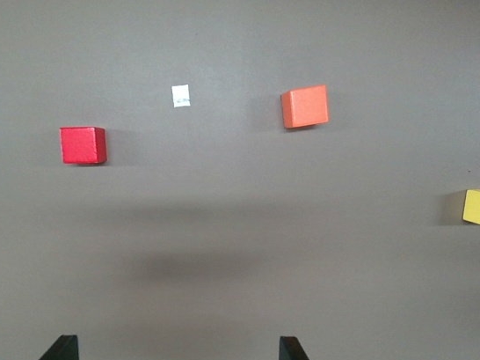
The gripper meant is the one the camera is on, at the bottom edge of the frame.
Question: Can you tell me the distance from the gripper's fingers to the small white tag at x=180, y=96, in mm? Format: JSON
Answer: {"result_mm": 403}

